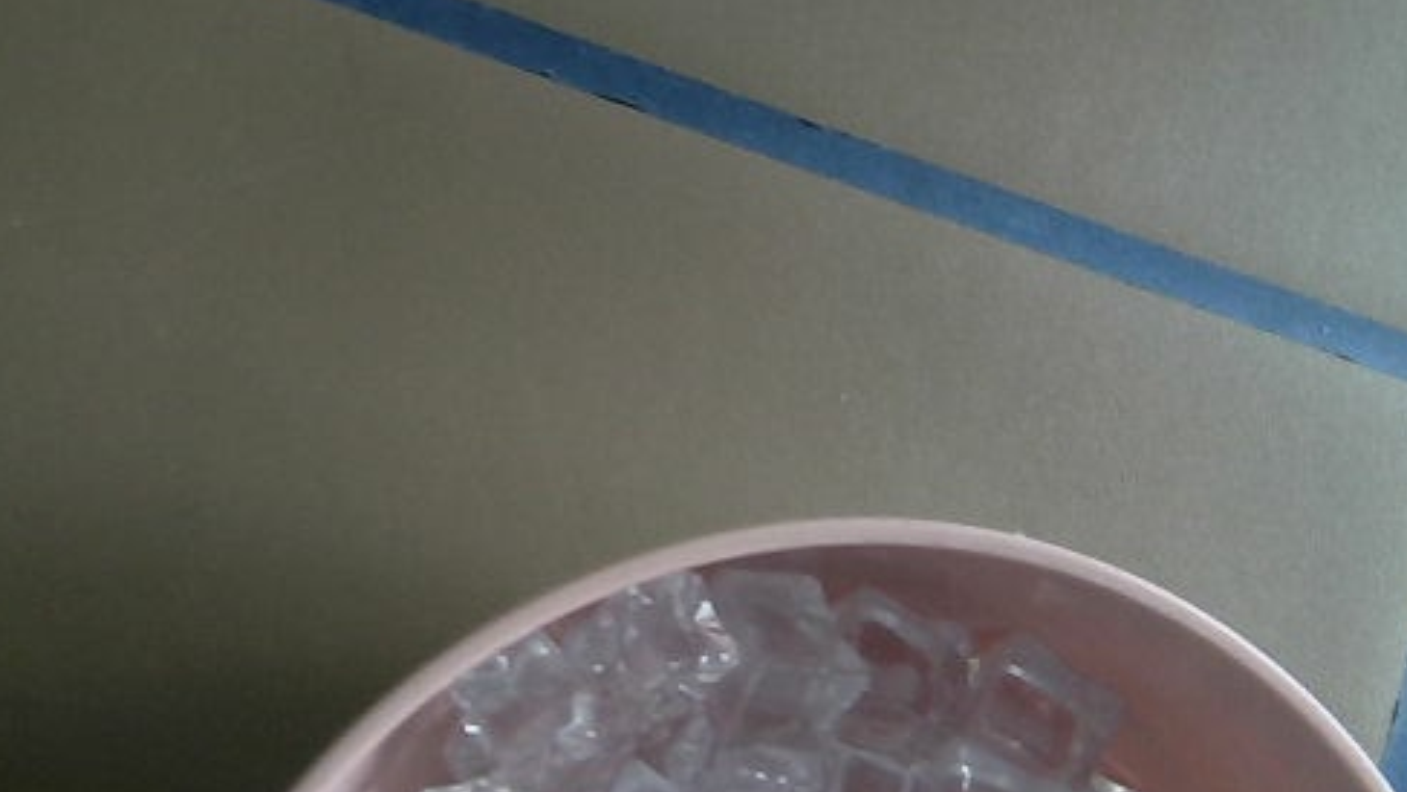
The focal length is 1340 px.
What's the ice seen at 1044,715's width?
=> About 26 millimeters across.
